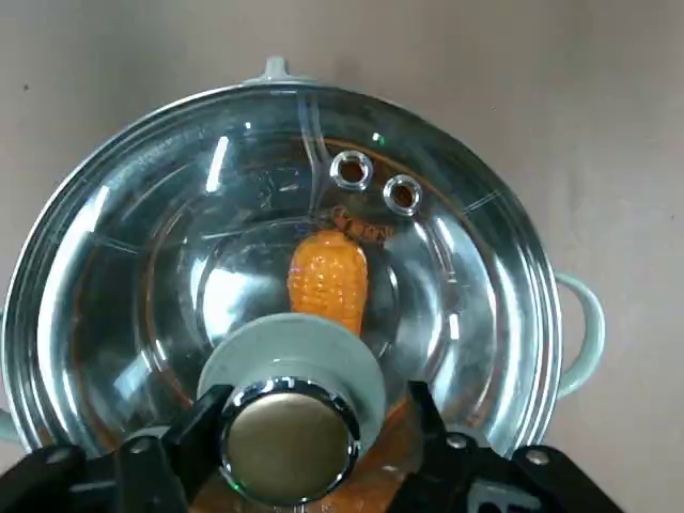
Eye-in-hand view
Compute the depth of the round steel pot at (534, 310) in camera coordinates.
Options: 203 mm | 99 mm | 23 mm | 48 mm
203 mm

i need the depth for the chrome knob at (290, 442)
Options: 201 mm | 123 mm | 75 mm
123 mm

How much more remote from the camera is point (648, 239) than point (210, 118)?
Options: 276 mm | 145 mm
145 mm

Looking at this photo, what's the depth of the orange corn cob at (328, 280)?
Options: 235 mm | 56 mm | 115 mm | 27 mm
235 mm

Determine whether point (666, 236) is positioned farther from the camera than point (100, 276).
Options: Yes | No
Yes

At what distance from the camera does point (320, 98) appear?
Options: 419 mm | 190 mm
190 mm

